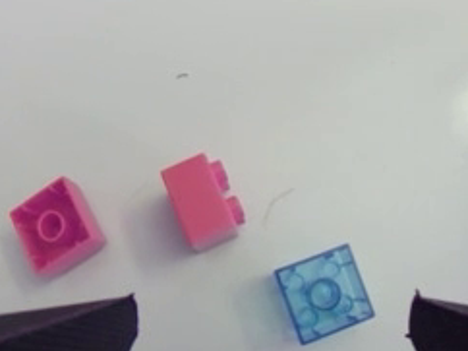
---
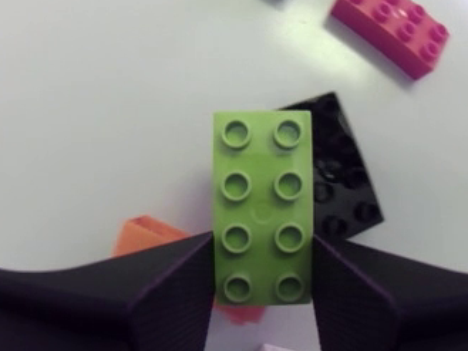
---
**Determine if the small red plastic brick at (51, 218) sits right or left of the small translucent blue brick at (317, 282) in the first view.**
Left.

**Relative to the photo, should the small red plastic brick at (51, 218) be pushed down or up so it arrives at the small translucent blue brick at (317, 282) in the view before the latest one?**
Down.

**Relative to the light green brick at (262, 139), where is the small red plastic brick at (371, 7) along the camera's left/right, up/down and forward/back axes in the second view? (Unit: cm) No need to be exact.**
Right 6 centimeters; up 7 centimeters; forward 5 centimeters.

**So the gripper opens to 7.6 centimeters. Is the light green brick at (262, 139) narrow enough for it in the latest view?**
Yes.

